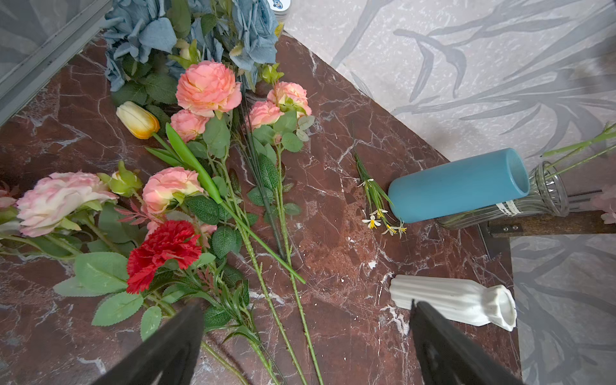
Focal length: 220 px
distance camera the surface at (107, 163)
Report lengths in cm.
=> 27.1 centimeters.
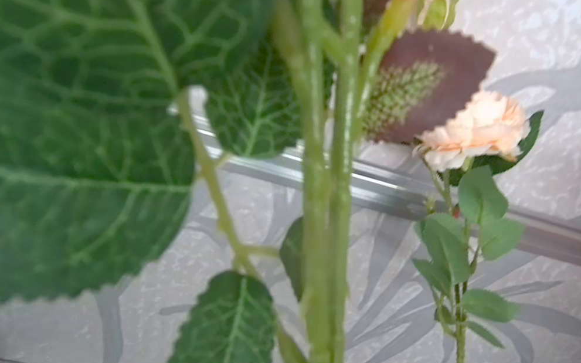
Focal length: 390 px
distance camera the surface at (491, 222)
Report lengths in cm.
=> 28.2 centimeters.
